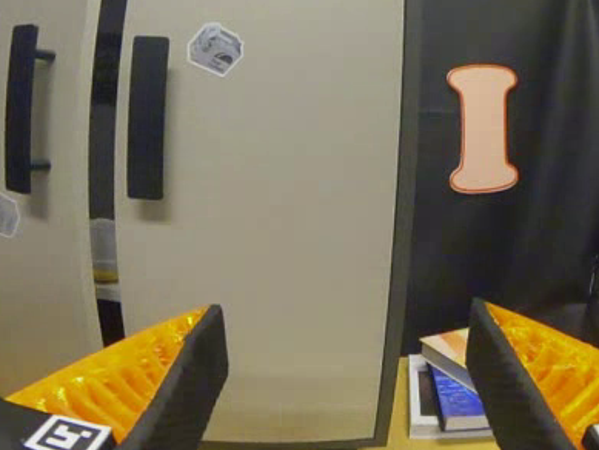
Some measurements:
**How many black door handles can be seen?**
There are two black door handles.

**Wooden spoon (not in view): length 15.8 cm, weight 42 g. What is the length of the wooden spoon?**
The wooden spoon is 15.8 cm long.

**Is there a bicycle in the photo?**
No, there is no bicycle in view.

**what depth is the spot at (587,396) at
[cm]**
Close to 9.3 centimeters.

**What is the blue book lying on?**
The blue book is lying on a white tray or frame-like object.

